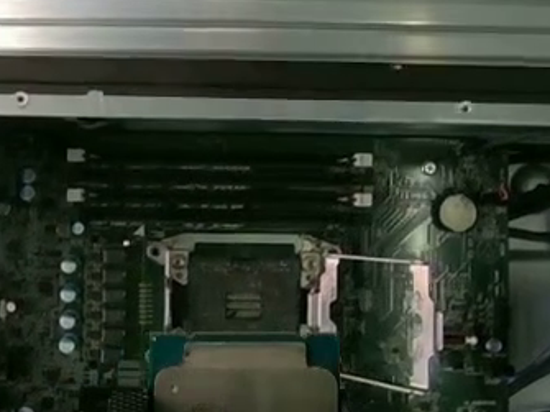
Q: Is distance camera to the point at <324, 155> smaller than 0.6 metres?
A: Yes
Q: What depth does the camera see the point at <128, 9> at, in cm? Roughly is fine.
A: Approx. 36 centimetres
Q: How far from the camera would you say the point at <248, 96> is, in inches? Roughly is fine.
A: Approx. 8 inches
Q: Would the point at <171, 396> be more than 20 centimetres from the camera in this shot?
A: No
